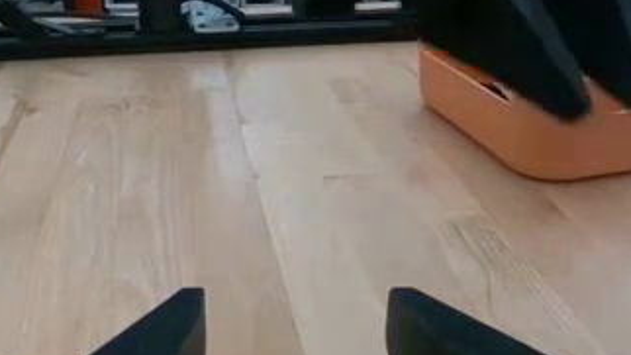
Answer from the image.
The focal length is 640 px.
[request] how far to the small shallow orange plastic bin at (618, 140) from the fingertips
Answer in cm.
[reply] 39.0 centimetres
